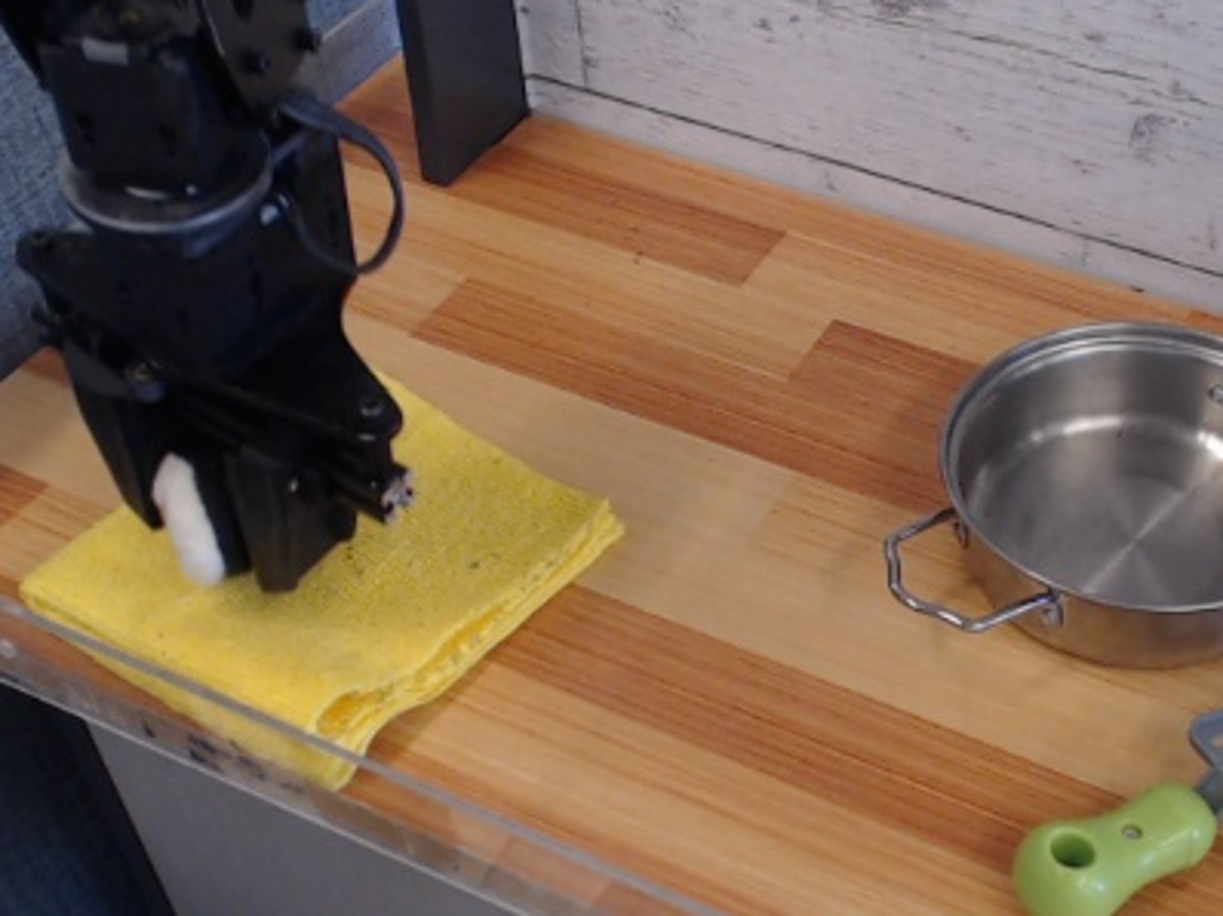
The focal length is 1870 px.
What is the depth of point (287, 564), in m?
0.427
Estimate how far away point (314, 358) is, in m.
0.402
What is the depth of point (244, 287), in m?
0.389
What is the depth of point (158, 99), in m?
0.346
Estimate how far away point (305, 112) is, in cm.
38.9
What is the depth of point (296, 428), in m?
0.403
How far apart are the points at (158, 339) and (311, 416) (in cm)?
3.8
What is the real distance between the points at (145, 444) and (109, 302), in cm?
4.2
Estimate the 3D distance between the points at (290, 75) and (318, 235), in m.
0.042
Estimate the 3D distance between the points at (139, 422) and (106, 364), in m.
0.018
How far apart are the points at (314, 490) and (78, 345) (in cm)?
6.4
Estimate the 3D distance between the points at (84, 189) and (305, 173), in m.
0.045
